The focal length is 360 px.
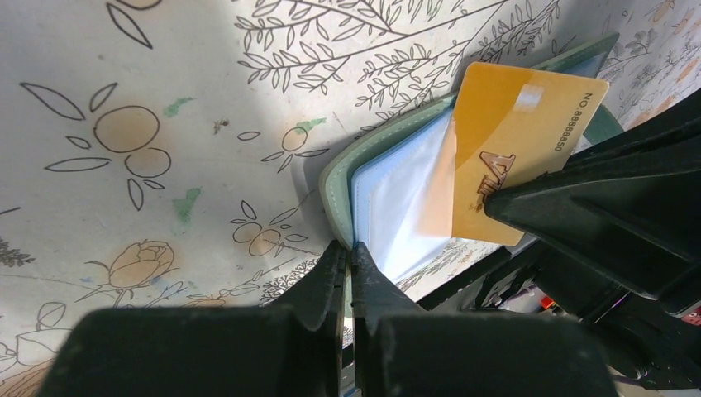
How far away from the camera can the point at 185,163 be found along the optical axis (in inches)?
3.59

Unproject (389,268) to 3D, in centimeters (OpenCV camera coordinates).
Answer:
(1.7, 3.1, 16.6)

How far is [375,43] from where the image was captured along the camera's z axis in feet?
0.33

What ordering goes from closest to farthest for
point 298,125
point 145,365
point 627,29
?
point 145,365, point 298,125, point 627,29

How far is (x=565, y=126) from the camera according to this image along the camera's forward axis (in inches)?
5.32

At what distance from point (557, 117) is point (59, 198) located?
0.512ft

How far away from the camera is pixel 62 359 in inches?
1.23

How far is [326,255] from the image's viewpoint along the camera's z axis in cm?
12.0

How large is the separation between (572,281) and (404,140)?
0.31 metres

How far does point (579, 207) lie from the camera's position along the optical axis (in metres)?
0.15

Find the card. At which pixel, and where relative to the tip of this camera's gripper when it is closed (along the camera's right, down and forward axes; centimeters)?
[512, 149], offset (6.8, -4.0, -0.5)

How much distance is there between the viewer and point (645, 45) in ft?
0.69

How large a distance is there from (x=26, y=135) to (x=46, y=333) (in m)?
0.06

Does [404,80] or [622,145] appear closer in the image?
[404,80]

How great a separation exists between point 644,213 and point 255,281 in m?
0.16

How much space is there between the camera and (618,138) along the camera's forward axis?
0.15 metres

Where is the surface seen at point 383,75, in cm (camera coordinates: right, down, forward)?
(1.0, -3.9, 11.0)

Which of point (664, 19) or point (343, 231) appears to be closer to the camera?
point (343, 231)
